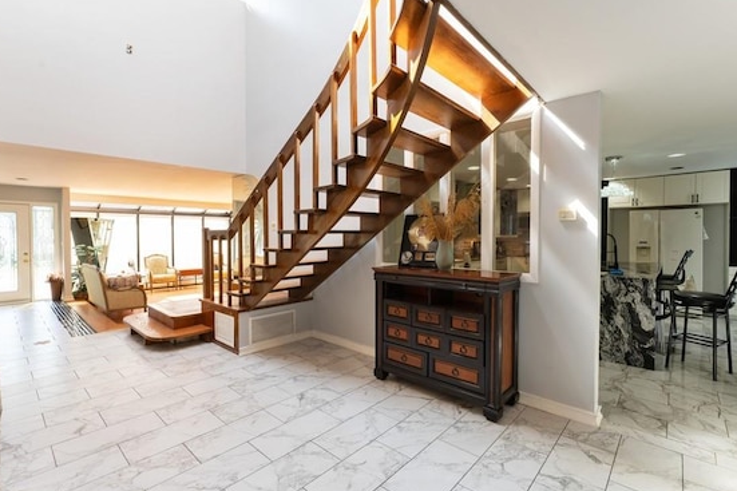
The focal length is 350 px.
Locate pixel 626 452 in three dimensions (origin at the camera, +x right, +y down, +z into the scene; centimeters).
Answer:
(161, 130, 228)

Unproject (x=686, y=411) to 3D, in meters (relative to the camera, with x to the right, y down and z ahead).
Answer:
(2.43, 1.27, 2.80)

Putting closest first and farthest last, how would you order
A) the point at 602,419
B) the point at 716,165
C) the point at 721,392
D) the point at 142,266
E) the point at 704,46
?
1. the point at 704,46
2. the point at 602,419
3. the point at 721,392
4. the point at 716,165
5. the point at 142,266

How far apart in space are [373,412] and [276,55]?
496cm

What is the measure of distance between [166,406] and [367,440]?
1.67 m

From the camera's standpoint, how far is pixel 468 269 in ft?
10.3

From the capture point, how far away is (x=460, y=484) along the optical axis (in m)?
1.96

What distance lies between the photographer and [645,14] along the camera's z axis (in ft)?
5.16

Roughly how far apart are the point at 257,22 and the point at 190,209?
661 centimetres

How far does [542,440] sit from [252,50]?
6216mm

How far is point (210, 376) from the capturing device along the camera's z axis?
3355mm

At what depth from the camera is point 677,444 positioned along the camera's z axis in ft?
7.78

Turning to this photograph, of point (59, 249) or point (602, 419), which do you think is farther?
point (59, 249)

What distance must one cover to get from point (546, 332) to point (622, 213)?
4.78 metres

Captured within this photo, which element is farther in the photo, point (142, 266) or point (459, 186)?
point (142, 266)

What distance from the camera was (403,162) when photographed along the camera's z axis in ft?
12.6

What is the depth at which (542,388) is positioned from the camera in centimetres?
284

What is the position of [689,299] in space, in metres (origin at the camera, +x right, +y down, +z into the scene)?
(3.23, 0.54, 3.68)

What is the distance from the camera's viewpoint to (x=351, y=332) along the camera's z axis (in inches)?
167

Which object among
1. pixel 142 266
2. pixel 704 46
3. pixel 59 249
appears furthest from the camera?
pixel 142 266

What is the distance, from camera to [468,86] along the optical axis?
2438mm

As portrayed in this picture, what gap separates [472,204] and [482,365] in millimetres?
1284

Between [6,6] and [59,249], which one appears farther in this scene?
[59,249]
